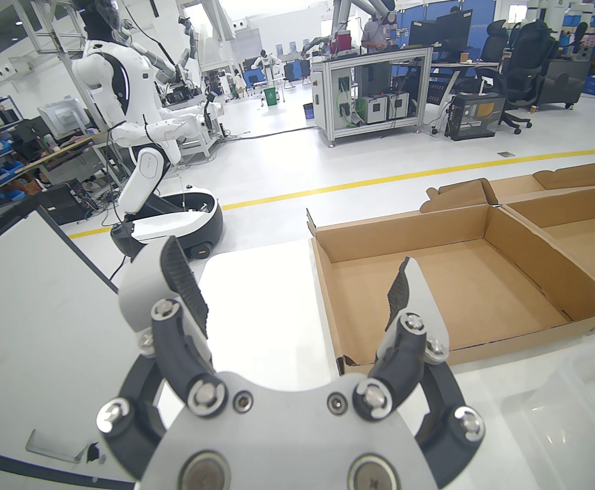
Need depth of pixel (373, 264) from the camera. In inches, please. 15.6 inches
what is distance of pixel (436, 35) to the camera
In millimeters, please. 2298 millimeters
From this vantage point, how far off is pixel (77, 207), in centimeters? 259.2 centimeters
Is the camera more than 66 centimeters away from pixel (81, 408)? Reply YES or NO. NO
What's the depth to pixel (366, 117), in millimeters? 2735 millimeters
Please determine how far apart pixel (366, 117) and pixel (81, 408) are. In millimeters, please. 3351 millimeters
